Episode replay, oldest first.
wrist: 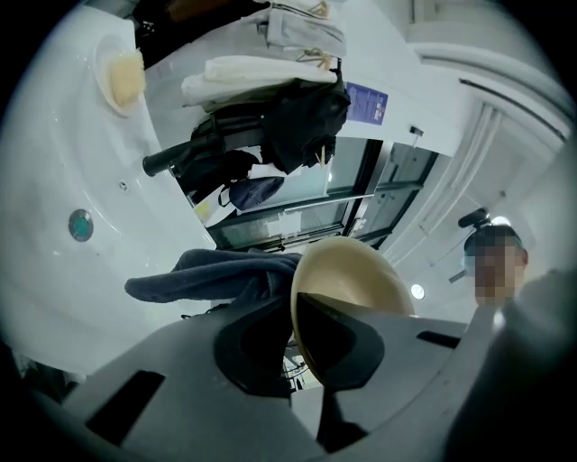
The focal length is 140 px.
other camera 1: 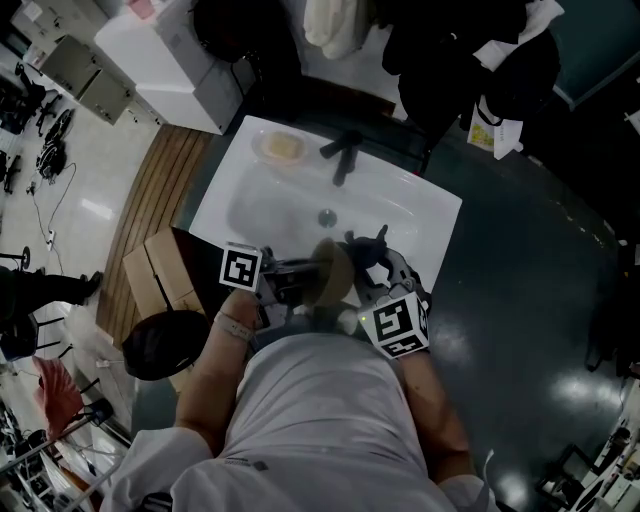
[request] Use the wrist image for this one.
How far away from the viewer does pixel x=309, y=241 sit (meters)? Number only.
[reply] 2.59
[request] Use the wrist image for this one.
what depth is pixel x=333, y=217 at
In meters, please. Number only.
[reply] 2.37
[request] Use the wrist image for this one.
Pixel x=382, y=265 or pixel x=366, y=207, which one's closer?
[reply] pixel x=382, y=265
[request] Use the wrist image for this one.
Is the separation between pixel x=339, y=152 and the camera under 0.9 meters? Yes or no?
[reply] no
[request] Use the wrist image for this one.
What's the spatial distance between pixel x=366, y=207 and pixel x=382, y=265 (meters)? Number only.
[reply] 2.50
